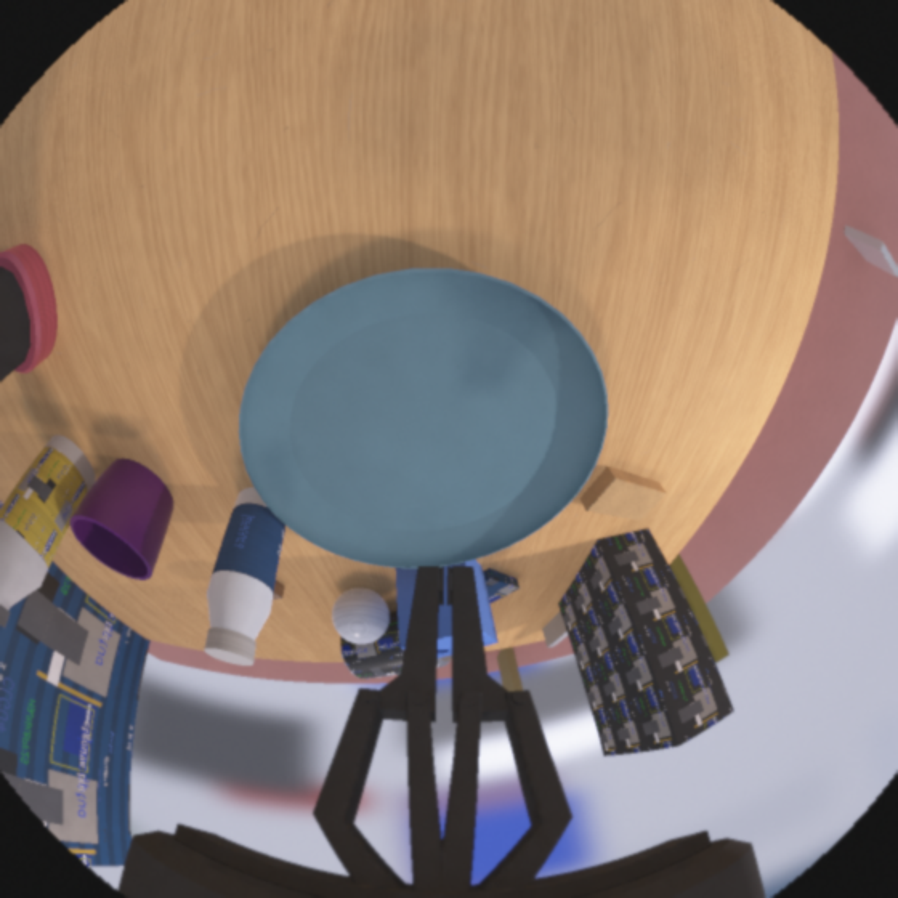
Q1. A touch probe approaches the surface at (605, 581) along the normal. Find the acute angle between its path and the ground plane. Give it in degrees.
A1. about 0 deg

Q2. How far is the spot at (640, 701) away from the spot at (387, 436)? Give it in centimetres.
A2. about 31cm

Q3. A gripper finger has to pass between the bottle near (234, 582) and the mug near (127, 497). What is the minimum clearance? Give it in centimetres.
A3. about 6cm

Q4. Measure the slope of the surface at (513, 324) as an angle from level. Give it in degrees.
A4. about 23 deg

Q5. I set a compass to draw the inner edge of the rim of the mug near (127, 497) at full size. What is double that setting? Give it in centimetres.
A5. about 7cm

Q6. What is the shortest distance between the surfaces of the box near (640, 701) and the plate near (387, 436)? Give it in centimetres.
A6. about 11cm

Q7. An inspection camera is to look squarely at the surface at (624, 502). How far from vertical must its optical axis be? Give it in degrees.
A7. about 0 deg

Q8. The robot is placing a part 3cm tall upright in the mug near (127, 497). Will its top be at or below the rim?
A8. yes

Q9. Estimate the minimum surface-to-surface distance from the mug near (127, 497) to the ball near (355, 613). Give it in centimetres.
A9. about 17cm

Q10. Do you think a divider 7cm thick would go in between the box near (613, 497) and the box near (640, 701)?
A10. no

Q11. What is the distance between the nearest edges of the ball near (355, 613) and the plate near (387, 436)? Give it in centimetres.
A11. about 7cm

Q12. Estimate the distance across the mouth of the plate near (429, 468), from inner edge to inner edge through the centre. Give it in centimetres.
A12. about 21cm

